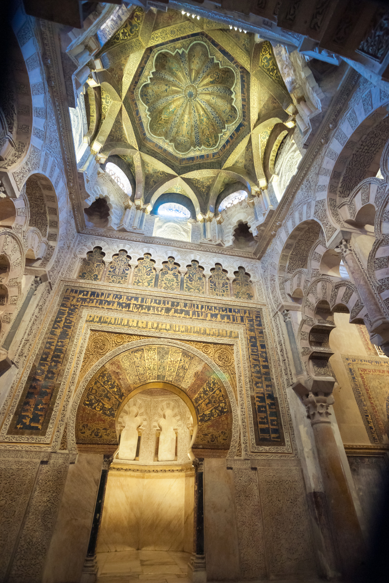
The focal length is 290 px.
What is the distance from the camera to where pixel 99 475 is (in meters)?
4.60

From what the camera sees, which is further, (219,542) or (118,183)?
(118,183)

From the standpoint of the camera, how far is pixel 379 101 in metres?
4.12

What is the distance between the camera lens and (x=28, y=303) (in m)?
5.53

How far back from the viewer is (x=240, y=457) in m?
5.11

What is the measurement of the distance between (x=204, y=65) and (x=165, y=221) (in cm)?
431

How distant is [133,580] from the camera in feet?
13.9

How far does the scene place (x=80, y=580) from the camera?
3.90m

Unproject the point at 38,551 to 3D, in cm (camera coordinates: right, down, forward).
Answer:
(-210, 351, 390)

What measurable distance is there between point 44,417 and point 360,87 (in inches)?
290

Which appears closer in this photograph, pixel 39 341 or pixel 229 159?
pixel 39 341

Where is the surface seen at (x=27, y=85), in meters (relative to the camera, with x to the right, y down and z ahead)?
(-2.39, -2.96, 4.15)

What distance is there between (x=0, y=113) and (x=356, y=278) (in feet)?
18.4

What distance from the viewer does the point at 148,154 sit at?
28.9 feet

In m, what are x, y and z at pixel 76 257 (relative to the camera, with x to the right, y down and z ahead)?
(-2.82, -0.81, 6.92)

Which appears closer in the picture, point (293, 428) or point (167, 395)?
point (293, 428)

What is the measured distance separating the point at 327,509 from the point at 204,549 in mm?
2086

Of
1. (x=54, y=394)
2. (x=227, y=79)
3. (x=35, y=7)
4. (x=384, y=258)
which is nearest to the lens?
(x=35, y=7)

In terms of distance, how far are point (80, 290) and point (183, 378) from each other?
2982 millimetres

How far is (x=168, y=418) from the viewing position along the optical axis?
8567mm

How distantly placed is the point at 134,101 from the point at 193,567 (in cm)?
1013

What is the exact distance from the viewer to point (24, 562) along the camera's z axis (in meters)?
3.81

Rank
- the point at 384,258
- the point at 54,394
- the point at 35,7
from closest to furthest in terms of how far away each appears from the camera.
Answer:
the point at 35,7 < the point at 384,258 < the point at 54,394
